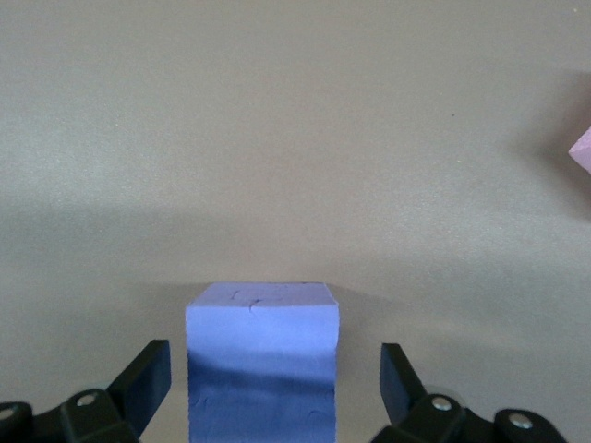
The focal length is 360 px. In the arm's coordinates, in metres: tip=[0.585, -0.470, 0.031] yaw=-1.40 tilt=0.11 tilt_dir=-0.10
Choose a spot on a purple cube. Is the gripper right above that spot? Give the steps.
Purple cube: pixel (262, 361)
Where the gripper would land: (275, 360)
Gap right in the picture ≈ -0.005 m
Gap up in the picture ≈ 0.008 m
Picture right, in the arm's axes = (cos(yaw), sin(yaw)) = (cos(-1.40), sin(-1.40)) = (0.170, -0.985)
Picture up, in the arm's axes = (-sin(yaw), cos(yaw)) = (0.985, 0.170)
Move = gap right × picture right + gap up × picture up = -0.005 × (0.170, -0.985) + 0.008 × (0.985, 0.170) = (0.007, 0.006) m
Target = tip + move = (0.585, -0.470) + (0.007, 0.006) = (0.592, -0.464) m
Distance to move = √(0.007² + 0.006²) = 0.009 m
Lined up (within 0.02 m)? 0.009 < 0.02, so yes
